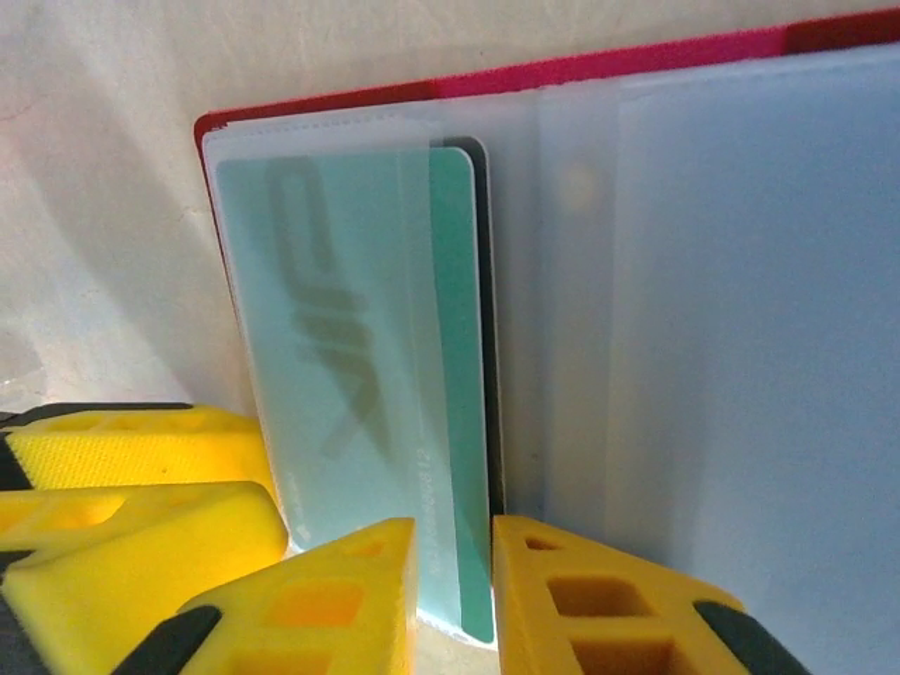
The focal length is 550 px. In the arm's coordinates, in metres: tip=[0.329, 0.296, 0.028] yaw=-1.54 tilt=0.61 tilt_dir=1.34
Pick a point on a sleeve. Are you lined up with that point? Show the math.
Sleeve: at (339, 141)
Spot straight below the gripper: (459, 541)
Offset right in the picture ≈ -0.018 m
Offset up in the picture ≈ 0.065 m
Picture right, in the arm's axes = (cos(yaw), sin(yaw)) = (cos(-1.54), sin(-1.54)) = (0.031, -1.000)
Picture up, in the arm's axes = (-sin(yaw), cos(yaw)) = (1.000, 0.031)
Move = offset right × picture right + offset up × picture up = -0.018 × (0.031, -1.000) + 0.065 × (1.000, 0.031) = (0.064, 0.020) m
Goal = tip + move = (0.329, 0.296) + (0.064, 0.020) = (0.393, 0.316) m
Length of the move = √(0.064² + 0.020²) = 0.067 m
Lined up (within 0.02 m)? 0.067 ≥ 0.02, so no
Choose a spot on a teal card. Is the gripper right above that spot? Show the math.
Teal card: at (367, 381)
Spot straight below the gripper: (459, 541)
Offset right in the picture ≈ -0.017 m
Offset up in the picture ≈ 0.026 m
Picture right, in the arm's axes = (cos(yaw), sin(yaw)) = (cos(-1.54), sin(-1.54)) = (0.031, -1.000)
Picture up, in the arm's axes = (-sin(yaw), cos(yaw)) = (1.000, 0.031)
Move = offset right × picture right + offset up × picture up = -0.017 × (0.031, -1.000) + 0.026 × (1.000, 0.031) = (0.025, 0.018) m
Goal = tip + move = (0.329, 0.296) + (0.025, 0.018) = (0.354, 0.314) m
Length of the move = √(0.025² + 0.018²) = 0.031 m
Lined up (within 0.02 m)? 0.031 ≥ 0.02, so no
